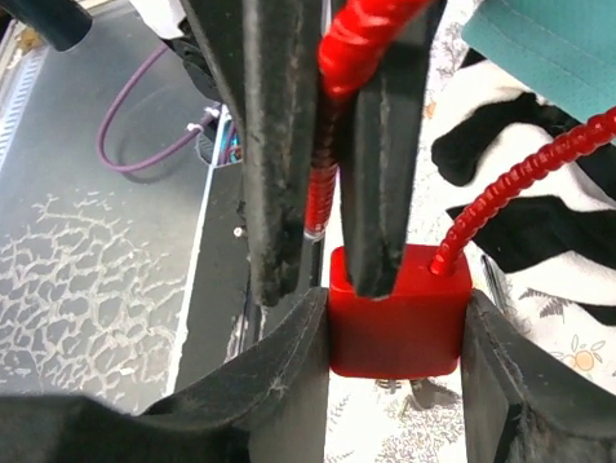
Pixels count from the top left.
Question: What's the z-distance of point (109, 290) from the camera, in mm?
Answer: 574 millimetres

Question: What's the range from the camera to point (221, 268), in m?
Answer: 0.515 metres

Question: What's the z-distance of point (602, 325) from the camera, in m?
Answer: 0.337 metres

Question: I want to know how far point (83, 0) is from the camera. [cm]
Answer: 86.7 centimetres

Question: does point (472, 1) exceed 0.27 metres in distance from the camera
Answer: yes

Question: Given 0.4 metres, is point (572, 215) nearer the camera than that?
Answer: yes

